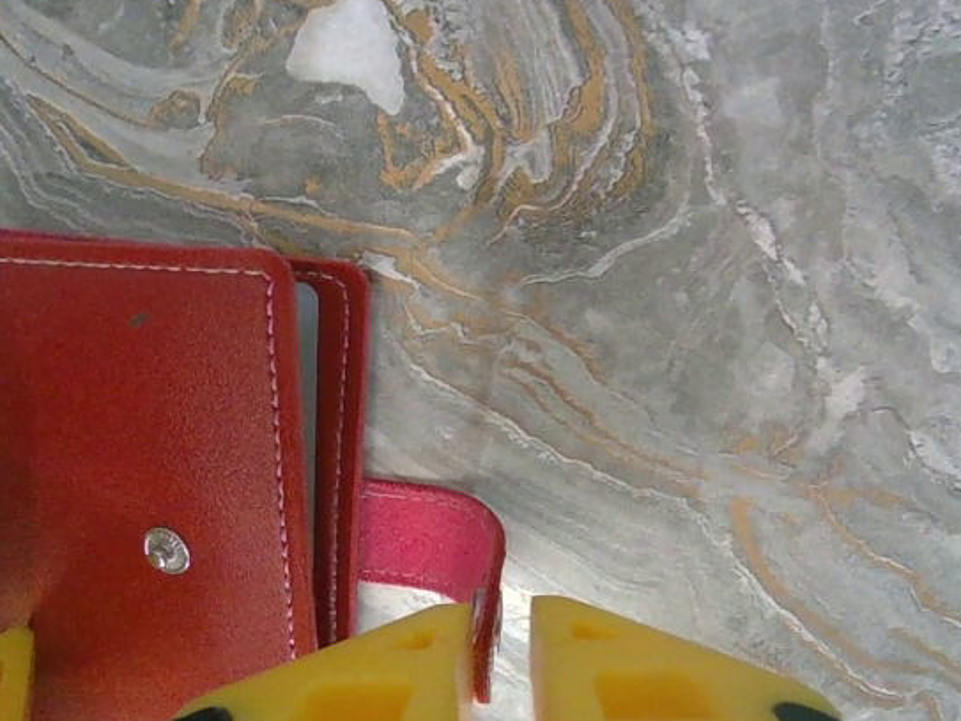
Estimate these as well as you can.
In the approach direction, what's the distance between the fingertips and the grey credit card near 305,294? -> 0.047 m
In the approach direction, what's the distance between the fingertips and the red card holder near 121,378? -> 0.034 m
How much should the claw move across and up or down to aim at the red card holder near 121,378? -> left: 0.063 m, up: 0.022 m
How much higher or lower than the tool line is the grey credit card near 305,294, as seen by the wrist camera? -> up: 0.032 m
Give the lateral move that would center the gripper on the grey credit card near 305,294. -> left: 0.034 m
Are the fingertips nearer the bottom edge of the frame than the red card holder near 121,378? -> yes
